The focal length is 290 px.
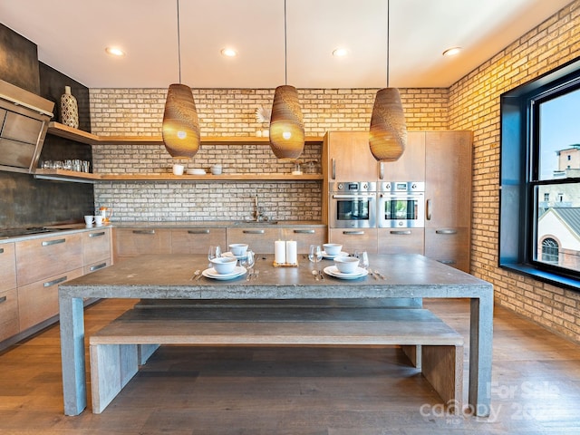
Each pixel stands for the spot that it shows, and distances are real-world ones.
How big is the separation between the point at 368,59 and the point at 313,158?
150 cm

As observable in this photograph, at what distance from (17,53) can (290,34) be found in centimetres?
278

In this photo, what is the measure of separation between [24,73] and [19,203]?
1369mm

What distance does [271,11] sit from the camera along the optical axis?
2635 millimetres

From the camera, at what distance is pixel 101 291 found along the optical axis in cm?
162

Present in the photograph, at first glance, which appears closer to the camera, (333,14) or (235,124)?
(333,14)

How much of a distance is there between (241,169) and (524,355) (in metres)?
3.87

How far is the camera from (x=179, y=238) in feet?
12.9

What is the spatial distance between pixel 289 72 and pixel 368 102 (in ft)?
4.34

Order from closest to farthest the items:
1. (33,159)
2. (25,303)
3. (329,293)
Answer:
(329,293), (25,303), (33,159)

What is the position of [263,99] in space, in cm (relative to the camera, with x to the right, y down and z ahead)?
(-40, -177, 439)

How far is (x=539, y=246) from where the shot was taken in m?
3.17

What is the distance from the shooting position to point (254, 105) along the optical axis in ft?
14.4

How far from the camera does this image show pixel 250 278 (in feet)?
5.73

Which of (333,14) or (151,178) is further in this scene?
(151,178)

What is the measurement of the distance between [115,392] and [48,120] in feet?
9.82

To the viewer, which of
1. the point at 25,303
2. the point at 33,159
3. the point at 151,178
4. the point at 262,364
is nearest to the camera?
the point at 262,364

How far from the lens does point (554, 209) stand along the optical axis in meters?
2.98

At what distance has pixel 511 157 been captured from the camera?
3.29m

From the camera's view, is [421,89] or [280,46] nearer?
[280,46]

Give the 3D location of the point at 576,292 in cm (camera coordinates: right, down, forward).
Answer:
(242, 63, 248)

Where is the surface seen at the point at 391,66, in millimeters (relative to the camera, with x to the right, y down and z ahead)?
(1273, -1901, 3693)

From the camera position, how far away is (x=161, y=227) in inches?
154
